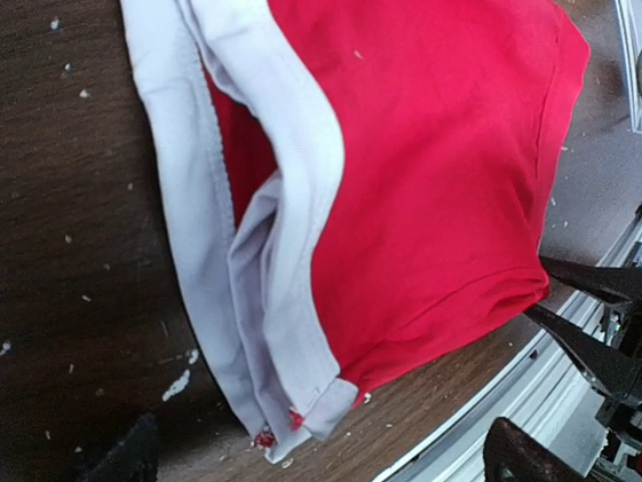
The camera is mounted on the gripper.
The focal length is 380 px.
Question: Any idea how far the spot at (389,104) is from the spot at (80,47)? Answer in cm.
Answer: 9.1 cm

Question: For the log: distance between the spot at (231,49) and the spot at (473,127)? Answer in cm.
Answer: 10.0 cm

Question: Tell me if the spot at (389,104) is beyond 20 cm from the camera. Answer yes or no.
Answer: No

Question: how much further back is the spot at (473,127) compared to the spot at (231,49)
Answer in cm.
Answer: 5.9 cm

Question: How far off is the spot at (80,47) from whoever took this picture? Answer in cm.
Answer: 7.1 cm

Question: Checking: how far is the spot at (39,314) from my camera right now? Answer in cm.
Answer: 7.4 cm

